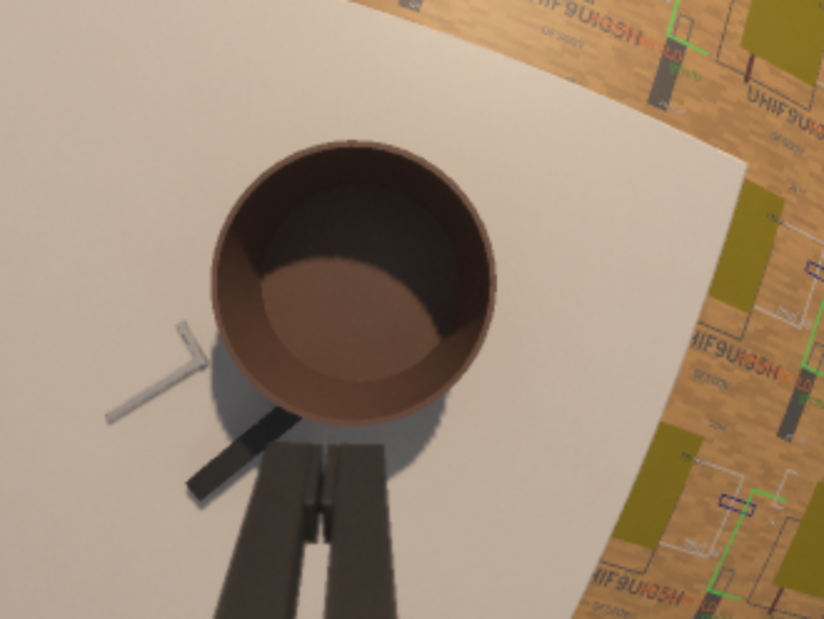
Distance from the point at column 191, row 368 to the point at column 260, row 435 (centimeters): 5
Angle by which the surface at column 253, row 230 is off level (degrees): 83
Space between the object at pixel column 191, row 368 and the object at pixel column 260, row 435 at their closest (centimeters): 4
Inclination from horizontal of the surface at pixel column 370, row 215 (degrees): 0
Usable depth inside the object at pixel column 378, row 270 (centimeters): 6
